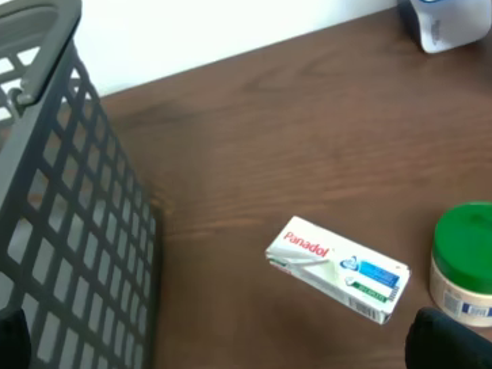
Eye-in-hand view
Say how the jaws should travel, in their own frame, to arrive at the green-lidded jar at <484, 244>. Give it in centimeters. 18.8 cm to the right, 10.8 cm down, 18.5 cm forward
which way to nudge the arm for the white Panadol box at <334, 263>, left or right Right
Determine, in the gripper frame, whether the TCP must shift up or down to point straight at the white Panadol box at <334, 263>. Down
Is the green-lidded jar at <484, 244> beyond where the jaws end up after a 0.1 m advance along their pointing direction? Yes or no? Yes
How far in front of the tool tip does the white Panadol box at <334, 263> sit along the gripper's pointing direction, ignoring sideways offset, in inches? 9.8 in
